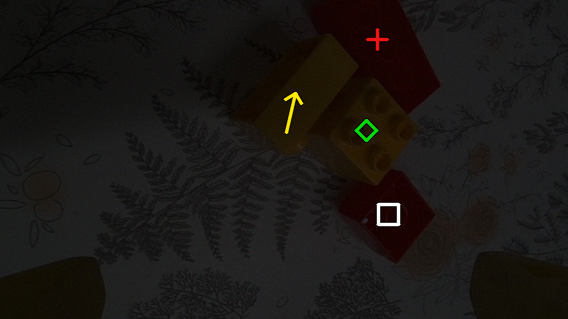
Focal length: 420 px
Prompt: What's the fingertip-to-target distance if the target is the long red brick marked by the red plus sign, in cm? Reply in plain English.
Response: My estimate: 12.2 cm.

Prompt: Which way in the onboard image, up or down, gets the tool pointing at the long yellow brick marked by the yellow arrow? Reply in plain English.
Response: Shift up, then it points at the long yellow brick marked by the yellow arrow.

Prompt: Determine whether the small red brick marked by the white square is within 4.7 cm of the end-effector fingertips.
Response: No

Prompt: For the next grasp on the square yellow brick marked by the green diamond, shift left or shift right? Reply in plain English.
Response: Right, as far as I can tell.

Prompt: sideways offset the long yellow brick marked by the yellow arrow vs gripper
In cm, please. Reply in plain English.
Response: Around 0.4 cm to the right.

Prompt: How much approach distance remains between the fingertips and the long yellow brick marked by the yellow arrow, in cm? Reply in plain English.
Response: 7.8 cm forward.

